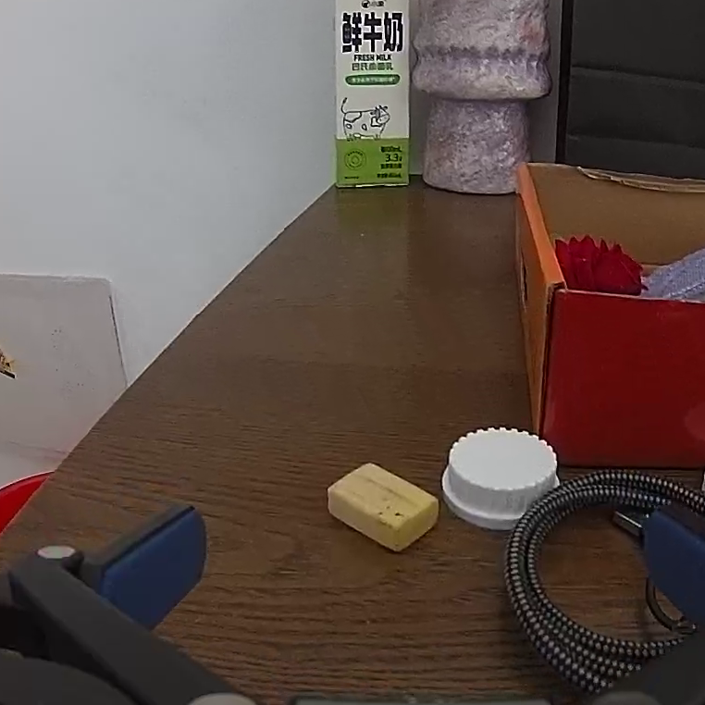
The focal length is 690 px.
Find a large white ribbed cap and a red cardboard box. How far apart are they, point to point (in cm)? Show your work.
Large white ribbed cap: pixel (496, 474), depth: about 22.9 cm
Red cardboard box: pixel (635, 382), depth: about 23.5 cm
Offset across the image: about 5.8 cm
Depth offset = 23.5 - 22.9 = 0.6 cm
Total distance = sqrt(offset across the image^2 + depth offset^2) = sqrt(5.8^2 + 0.6^2) = 5.8 cm
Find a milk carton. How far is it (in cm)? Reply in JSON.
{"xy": [373, 65], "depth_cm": 63.0}
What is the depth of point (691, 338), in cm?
22.5
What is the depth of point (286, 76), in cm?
73.9
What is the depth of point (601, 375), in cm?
23.5
